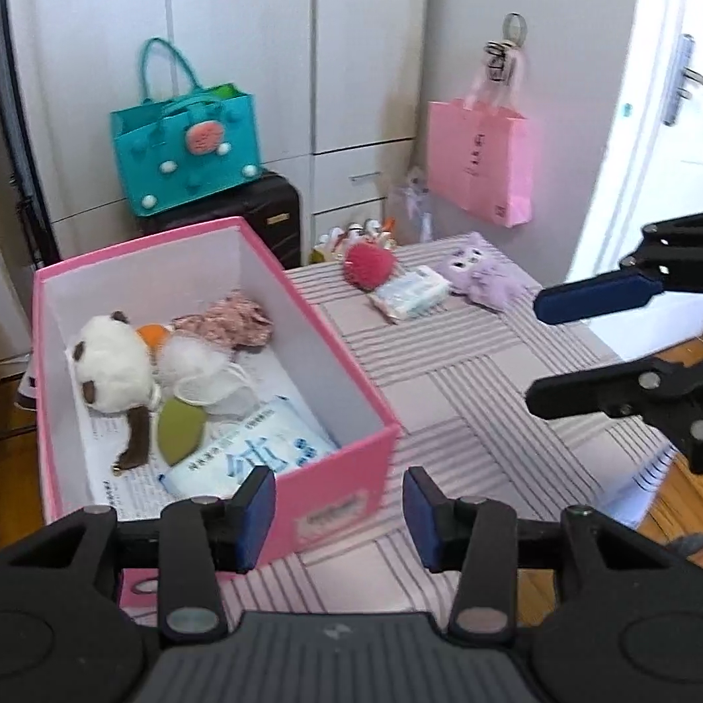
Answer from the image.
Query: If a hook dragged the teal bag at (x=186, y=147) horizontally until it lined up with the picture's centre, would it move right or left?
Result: right
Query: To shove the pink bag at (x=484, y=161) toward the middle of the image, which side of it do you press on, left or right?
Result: right
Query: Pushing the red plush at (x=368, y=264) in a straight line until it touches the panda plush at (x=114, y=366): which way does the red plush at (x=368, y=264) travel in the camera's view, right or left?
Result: left
